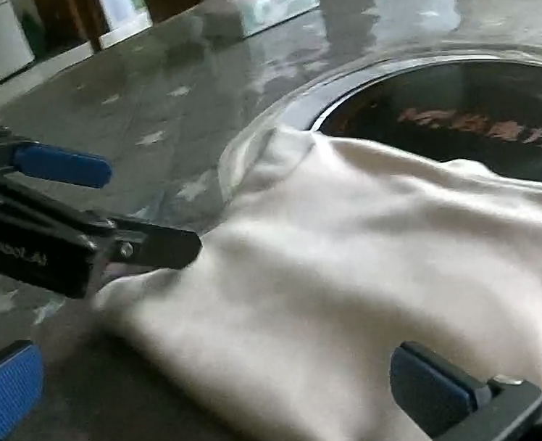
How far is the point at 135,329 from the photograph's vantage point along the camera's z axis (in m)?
0.218

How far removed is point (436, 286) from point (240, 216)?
0.106 metres

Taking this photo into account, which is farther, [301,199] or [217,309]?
[301,199]

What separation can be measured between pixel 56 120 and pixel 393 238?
430 millimetres

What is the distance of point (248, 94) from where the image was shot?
17.93 inches

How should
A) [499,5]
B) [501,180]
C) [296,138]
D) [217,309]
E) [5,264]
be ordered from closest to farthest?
[5,264] → [217,309] → [501,180] → [296,138] → [499,5]

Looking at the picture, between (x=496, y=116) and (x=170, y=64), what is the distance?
0.377 meters

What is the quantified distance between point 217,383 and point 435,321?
0.081 meters

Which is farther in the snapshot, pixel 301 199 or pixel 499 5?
pixel 499 5

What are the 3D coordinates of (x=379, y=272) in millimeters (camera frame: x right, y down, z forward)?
(43, 20, 209)

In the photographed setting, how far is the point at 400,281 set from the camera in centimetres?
20.1

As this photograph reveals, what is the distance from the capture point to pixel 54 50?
13.910 feet

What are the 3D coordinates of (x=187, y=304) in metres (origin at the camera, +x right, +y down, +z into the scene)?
(-0.035, 0.035, 0.222)

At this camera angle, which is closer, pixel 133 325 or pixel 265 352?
pixel 265 352

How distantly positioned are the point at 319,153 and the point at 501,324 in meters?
0.144

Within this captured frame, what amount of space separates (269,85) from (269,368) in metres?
0.324

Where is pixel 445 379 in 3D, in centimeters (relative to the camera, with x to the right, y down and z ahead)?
(3.7, 3.3, 10.6)

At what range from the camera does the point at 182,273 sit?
0.777 ft

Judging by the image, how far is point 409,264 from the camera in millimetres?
209

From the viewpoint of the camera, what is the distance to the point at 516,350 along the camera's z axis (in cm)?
15.9

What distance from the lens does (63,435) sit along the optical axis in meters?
0.199

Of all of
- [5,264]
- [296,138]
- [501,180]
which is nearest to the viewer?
[5,264]

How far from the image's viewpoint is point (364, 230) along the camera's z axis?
0.784 feet
